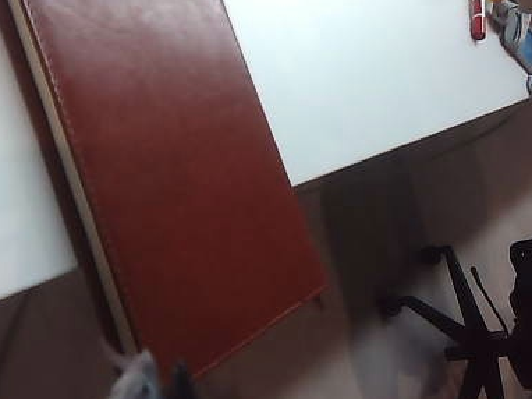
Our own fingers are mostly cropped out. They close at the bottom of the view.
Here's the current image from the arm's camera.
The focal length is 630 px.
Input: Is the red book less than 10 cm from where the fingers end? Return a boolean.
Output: False
